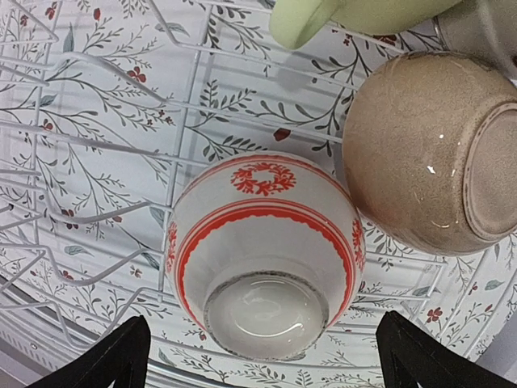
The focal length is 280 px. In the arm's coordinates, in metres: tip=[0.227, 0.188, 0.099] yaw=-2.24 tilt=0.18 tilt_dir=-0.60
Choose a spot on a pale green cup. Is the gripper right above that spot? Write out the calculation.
Pale green cup: at (296, 19)
Going straight down, the gripper lands at: (263, 330)
Gap right in the image ≈ 0.013 m
Gap up in the image ≈ 0.109 m
Image right, in the arm's axes = (cos(yaw), sin(yaw)) = (cos(-2.24), sin(-2.24)) = (-0.620, -0.784)
Image up, in the arm's axes = (-sin(yaw), cos(yaw)) = (0.784, -0.620)
Move = gap right * image right + gap up * image up = 0.013 * (-0.620, -0.784) + 0.109 * (0.784, -0.620) = (0.077, -0.078) m
Target = tip + move = (0.227, 0.188) + (0.077, -0.078) = (0.304, 0.110) m
Length of the move = sqrt(0.077^2 + (-0.078)^2) = 0.110 m
Lined up (within 0.02 m)? 0.110 >= 0.02, so no
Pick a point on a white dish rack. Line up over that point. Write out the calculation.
White dish rack: at (38, 323)
Going straight down, the gripper lands at: (263, 330)
Gap right in the image ≈ -0.261 m
Gap up in the image ≈ -0.120 m (measured in the arm's xy plane; from this camera angle, the point appears above the landing spot)
Image right, in the arm's axes = (cos(yaw), sin(yaw)) = (cos(-2.24), sin(-2.24)) = (-0.620, -0.784)
Image up, in the arm's axes = (-sin(yaw), cos(yaw)) = (0.784, -0.620)
Move = gap right * image right + gap up * image up = -0.261 * (-0.620, -0.784) + (-0.120) * (0.784, -0.620) = (0.068, 0.279) m
Target = tip + move = (0.227, 0.188) + (0.068, 0.279) = (0.295, 0.467) m
Length of the move = sqrt(0.068^2 + 0.279^2) = 0.287 m
Already lined up (within 0.02 m)? 0.287 >= 0.02, so no
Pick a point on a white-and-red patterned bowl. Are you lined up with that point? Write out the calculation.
White-and-red patterned bowl: at (264, 266)
Going straight down, the gripper lands at: (263, 330)
Gap right in the image ≈ 0.001 m
Gap up in the image ≈ 0.028 m
Image right, in the arm's axes = (cos(yaw), sin(yaw)) = (cos(-2.24), sin(-2.24)) = (-0.620, -0.784)
Image up, in the arm's axes = (-sin(yaw), cos(yaw)) = (0.784, -0.620)
Move = gap right * image right + gap up * image up = 0.001 * (-0.620, -0.784) + 0.028 * (0.784, -0.620) = (0.021, -0.018) m
Target = tip + move = (0.227, 0.188) + (0.021, -0.018) = (0.248, 0.170) m
Length of the move = sqrt(0.021^2 + (-0.018)^2) = 0.028 m
Lined up (within 0.02 m)? 0.028 >= 0.02, so no
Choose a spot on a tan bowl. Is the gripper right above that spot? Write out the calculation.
Tan bowl: at (430, 145)
Going straight down, the gripper lands at: (263, 330)
Gap right in the image ≈ 0.063 m
Gap up in the image ≈ 0.067 m
Image right, in the arm's axes = (cos(yaw), sin(yaw)) = (cos(-2.24), sin(-2.24)) = (-0.620, -0.784)
Image up, in the arm's axes = (-sin(yaw), cos(yaw)) = (0.784, -0.620)
Move = gap right * image right + gap up * image up = 0.063 * (-0.620, -0.784) + 0.067 * (0.784, -0.620) = (0.013, -0.091) m
Target = tip + move = (0.227, 0.188) + (0.013, -0.091) = (0.240, 0.097) m
Length of the move = sqrt(0.013^2 + (-0.091)^2) = 0.092 m
Lined up (within 0.02 m)? 0.092 >= 0.02, so no
